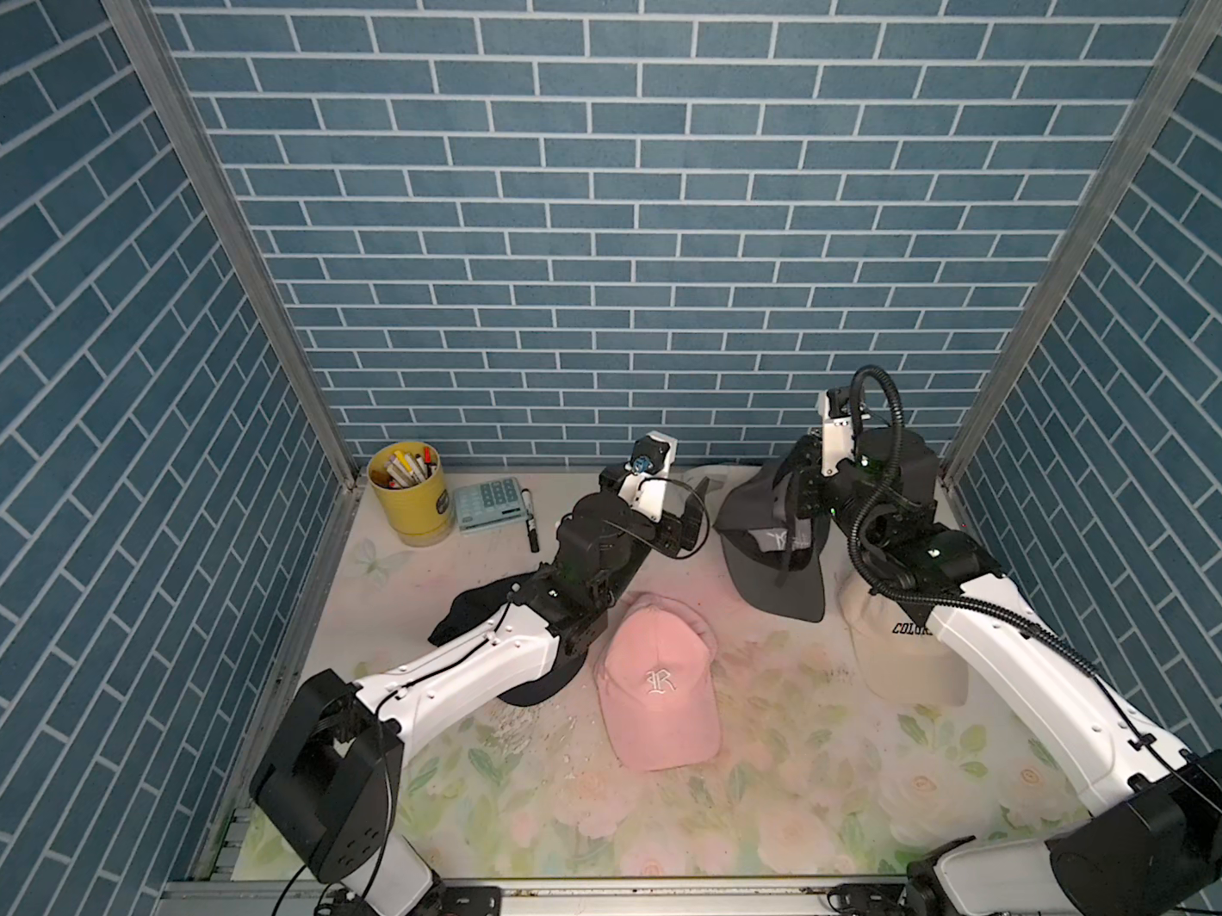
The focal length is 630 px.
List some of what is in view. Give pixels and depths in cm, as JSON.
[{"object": "yellow pen holder cup", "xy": [412, 492], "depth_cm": 100.3}]
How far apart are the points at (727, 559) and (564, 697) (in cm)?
31.7
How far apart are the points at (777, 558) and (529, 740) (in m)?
0.439
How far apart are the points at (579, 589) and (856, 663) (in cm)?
55.4
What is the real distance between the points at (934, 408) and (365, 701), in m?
1.081
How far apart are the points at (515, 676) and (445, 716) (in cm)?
7.6
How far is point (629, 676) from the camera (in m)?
0.898
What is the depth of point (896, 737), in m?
0.907
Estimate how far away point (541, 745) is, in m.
0.891
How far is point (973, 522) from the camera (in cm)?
122.0
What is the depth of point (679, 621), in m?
0.922
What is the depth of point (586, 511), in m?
0.601
